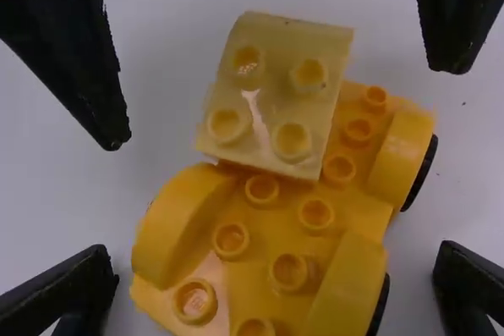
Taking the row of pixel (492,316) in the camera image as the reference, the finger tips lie above it.
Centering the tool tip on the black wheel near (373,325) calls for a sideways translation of 2.2 cm right.
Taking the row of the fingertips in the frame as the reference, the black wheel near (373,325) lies below it.
